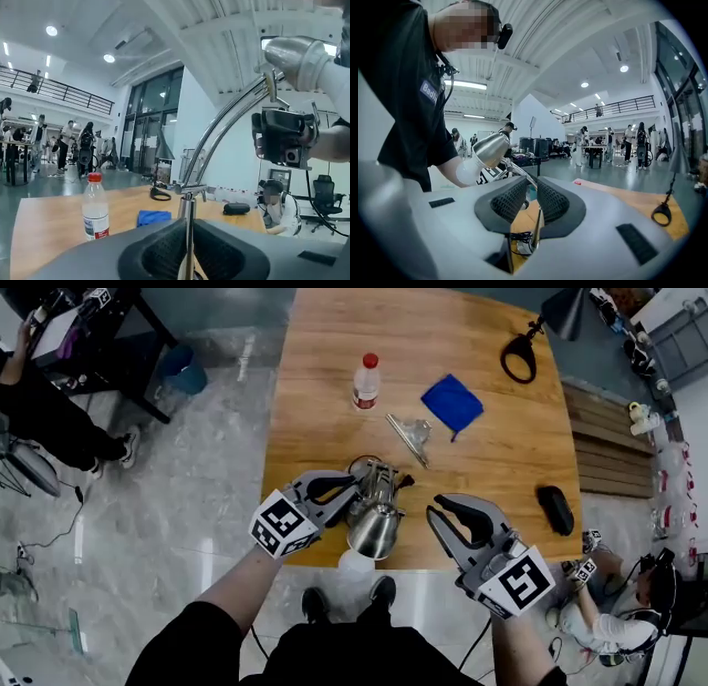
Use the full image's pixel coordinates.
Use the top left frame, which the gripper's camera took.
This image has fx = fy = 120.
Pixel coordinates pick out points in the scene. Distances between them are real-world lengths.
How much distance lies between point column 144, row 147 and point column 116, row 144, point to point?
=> Estimated: 1.76 m.
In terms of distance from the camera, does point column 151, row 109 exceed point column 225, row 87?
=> Yes
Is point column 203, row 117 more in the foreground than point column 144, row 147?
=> Yes
